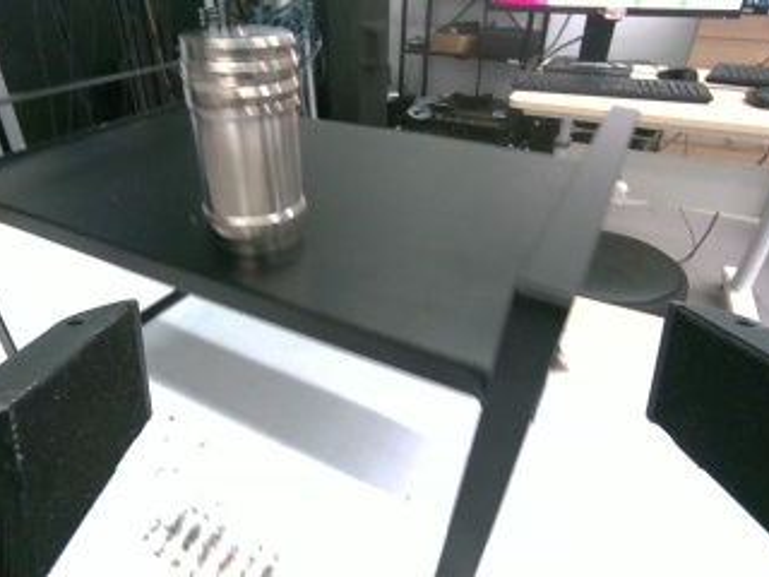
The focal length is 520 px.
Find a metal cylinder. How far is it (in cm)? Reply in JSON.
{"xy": [241, 63], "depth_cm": 17.0}
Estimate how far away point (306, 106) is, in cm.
236.5
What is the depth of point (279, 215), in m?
0.203
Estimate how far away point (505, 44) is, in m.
2.561
